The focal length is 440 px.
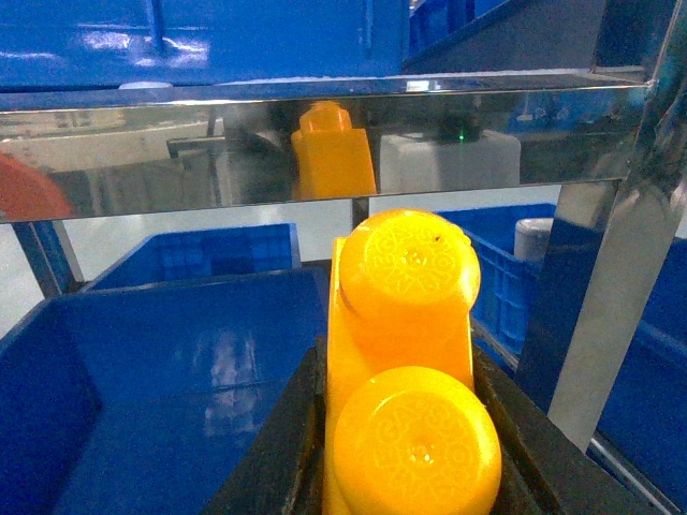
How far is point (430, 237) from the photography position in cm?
7.6

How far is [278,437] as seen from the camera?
0.216 ft

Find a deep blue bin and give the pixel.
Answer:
[162,366]

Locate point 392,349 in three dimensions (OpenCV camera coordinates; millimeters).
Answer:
(7, 15, 77)

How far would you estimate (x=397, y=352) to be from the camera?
78 millimetres

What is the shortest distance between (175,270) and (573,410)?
916 millimetres

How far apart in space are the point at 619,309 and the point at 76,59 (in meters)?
0.291

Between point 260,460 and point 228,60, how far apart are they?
0.224 metres

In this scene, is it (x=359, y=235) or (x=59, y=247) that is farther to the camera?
(x=59, y=247)

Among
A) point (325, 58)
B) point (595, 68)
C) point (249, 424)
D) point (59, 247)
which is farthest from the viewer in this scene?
point (59, 247)

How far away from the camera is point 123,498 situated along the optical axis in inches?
18.11

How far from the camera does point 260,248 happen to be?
1.007 m

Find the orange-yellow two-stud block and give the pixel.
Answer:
[407,366]

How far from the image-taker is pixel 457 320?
0.248 ft

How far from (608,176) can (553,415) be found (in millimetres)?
143

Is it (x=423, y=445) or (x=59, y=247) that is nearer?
(x=423, y=445)

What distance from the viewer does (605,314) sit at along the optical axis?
211 mm

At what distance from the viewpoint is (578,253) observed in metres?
0.204

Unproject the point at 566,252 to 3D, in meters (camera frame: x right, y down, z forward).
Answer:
(0.105, -0.007, 0.211)
